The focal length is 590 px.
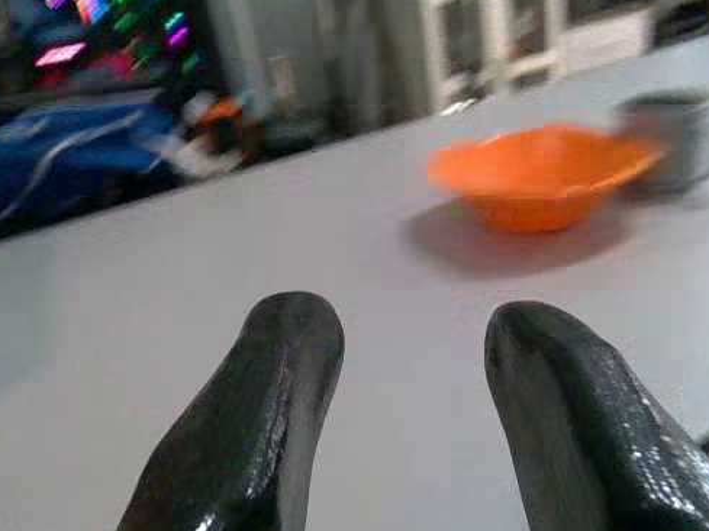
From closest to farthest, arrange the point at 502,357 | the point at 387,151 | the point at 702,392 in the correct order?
the point at 502,357
the point at 702,392
the point at 387,151

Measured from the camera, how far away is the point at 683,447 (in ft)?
0.20

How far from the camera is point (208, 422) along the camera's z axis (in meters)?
0.07

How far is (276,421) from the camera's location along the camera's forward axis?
0.214 ft

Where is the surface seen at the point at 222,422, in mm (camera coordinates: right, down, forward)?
(-14, 17, 65)

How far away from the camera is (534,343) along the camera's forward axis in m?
0.08

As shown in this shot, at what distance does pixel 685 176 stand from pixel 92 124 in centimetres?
74.8

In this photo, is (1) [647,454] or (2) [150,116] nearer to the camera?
(1) [647,454]

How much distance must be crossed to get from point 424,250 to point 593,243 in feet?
0.44

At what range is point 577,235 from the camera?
472mm

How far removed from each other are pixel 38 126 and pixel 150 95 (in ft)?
0.55

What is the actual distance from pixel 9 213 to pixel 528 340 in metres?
0.92

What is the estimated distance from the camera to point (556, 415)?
0.07m

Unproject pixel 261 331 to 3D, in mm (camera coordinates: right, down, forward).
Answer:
(-13, 9, 85)

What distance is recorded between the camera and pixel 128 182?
33.94 inches

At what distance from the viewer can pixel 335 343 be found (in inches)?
3.93

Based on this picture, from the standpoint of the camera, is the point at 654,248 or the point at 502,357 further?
the point at 654,248

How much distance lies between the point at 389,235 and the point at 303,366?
0.46m

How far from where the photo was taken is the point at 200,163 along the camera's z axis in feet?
2.92

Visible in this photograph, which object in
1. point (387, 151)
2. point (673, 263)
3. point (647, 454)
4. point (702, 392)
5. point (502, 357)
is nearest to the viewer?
point (647, 454)

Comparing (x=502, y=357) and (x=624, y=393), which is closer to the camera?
(x=624, y=393)

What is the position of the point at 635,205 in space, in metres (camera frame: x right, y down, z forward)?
(0.241, -0.051, 0.502)

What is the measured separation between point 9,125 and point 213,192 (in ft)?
1.05
